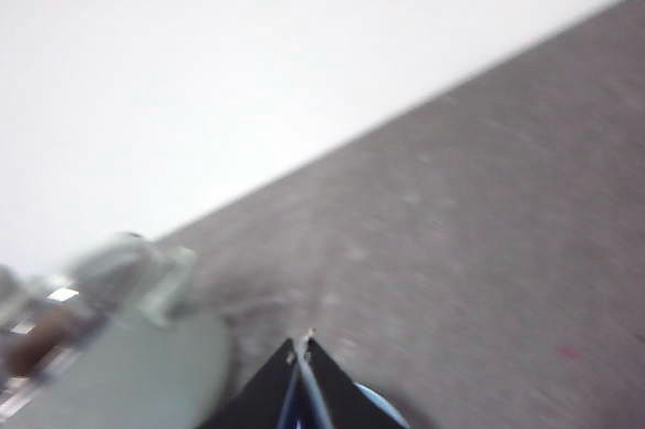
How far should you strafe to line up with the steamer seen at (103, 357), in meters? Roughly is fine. 0.13 meters left, more or less.
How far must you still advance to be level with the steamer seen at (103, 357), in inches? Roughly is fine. Around 7 inches forward.
